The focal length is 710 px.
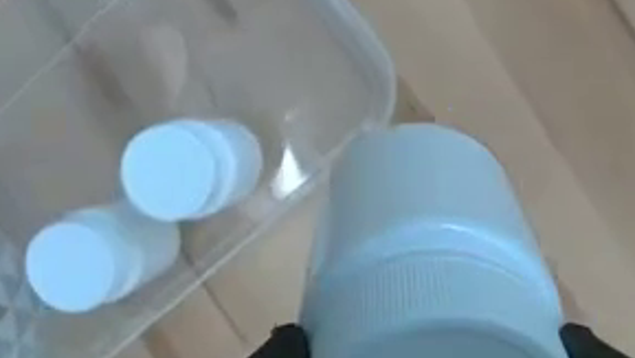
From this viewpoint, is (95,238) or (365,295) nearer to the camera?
(365,295)

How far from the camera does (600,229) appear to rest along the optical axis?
1.062 feet

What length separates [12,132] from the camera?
0.37m

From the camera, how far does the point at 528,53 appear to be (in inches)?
12.71

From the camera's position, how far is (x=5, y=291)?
340mm

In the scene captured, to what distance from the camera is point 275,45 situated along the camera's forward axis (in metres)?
0.34

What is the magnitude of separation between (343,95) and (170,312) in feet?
0.45

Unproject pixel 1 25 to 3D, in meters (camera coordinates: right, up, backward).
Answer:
(-0.150, 0.073, -0.364)

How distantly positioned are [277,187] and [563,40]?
14.8cm

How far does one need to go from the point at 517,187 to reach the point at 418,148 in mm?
208

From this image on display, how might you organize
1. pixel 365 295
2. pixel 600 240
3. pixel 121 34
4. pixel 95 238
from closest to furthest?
1. pixel 365 295
2. pixel 95 238
3. pixel 600 240
4. pixel 121 34

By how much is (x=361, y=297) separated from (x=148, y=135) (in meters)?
0.20

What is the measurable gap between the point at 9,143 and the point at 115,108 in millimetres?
58

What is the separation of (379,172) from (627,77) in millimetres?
232

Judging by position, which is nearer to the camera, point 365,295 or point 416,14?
point 365,295

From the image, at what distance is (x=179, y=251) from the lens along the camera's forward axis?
35.3cm

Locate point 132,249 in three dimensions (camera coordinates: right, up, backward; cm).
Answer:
(-7.5, -3.0, -30.1)

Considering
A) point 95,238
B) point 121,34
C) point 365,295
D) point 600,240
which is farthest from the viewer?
point 121,34

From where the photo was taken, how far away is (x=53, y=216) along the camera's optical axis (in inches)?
14.51

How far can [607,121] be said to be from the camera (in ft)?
1.05

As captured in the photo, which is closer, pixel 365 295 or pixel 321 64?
pixel 365 295

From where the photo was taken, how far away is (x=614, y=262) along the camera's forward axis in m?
0.32

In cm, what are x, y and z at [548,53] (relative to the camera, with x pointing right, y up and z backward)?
(10.5, 5.6, -32.1)
